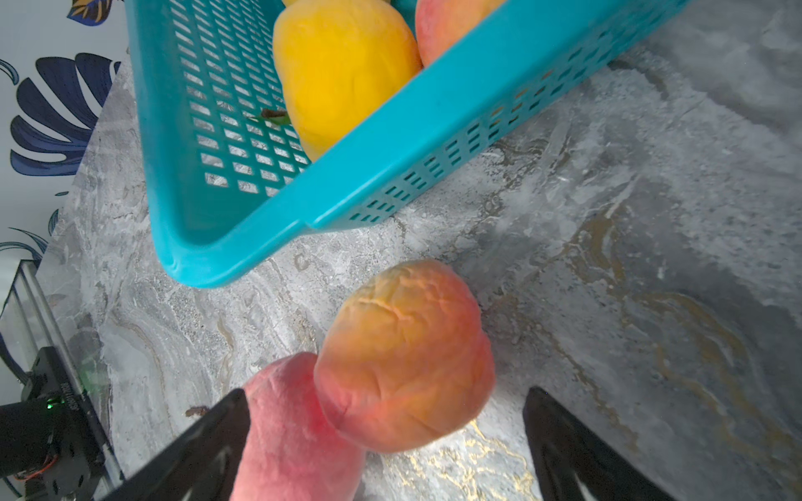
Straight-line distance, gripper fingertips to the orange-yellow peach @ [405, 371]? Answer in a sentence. The fingertips are 12 millimetres from the orange-yellow peach @ [405, 371].
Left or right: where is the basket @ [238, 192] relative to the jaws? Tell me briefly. Left!
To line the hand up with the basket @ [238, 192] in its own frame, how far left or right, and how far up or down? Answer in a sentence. To line the gripper up with the basket @ [238, 192] in its own frame, it should move 67 millimetres to the left and 52 millimetres up.
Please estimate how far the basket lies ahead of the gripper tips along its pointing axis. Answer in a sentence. I'd say 58 millimetres.
